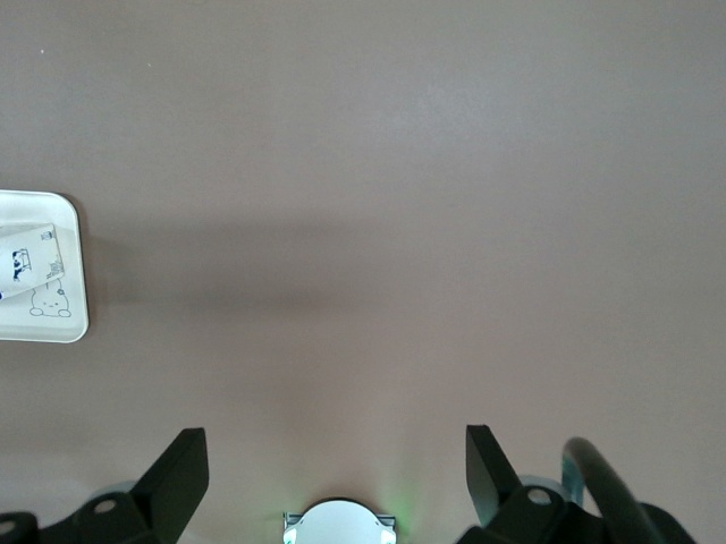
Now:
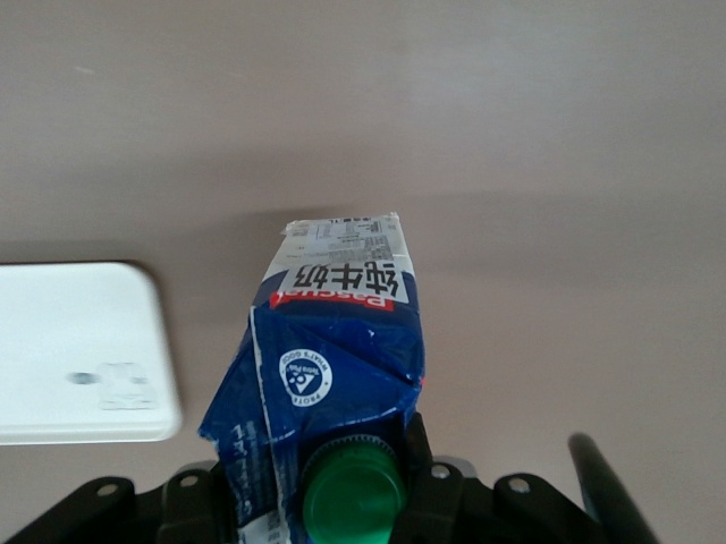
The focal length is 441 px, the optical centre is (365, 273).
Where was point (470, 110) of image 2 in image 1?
[314, 102]
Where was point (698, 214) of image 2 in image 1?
[480, 190]
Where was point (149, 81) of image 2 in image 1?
[94, 65]
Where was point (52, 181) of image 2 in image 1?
[19, 130]
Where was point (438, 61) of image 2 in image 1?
[291, 68]
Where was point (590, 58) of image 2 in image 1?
[394, 73]
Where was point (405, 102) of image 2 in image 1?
[269, 94]
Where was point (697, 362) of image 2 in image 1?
[492, 307]
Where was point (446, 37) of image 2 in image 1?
[296, 52]
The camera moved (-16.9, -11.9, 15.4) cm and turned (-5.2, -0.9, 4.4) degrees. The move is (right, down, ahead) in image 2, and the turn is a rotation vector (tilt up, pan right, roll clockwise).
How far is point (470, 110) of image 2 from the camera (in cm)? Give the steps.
Same point in image 1: (314, 102)
Lens distortion: small
Corrected for the turn = (314, 102) rotated by (5.2, 0.9, -4.4) degrees = (304, 59)
Parallax in x = 304 - 470 = -166 px
Pixels from centre = 304 - 365 = -61 px
Depth = (focal length * move right - pixels from centre * move ahead) / parallax = (441 * (-16.9) - (-61) * 15.4) / (-166) = (-7452.9 - (-939.4)) / (-166) = -6513.5 / (-166) = 39.2 cm
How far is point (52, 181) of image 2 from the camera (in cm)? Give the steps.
Same point in image 1: (19, 130)
Lens distortion: small
Corrected for the turn = (19, 130) rotated by (5.2, 0.9, -4.4) degrees = (8, 114)
Parallax in y = 114 - 181 = -67 px
Pixels from centre = 114 - 273 = -159 px
Depth = (focal length * move down - pixels from centre * move ahead) / parallax = (441 * (-11.9) - (-159) * 15.4) / (-67) = (-5247.9 - (-2448.6)) / (-67) = -2799.3 / (-67) = 41.8 cm
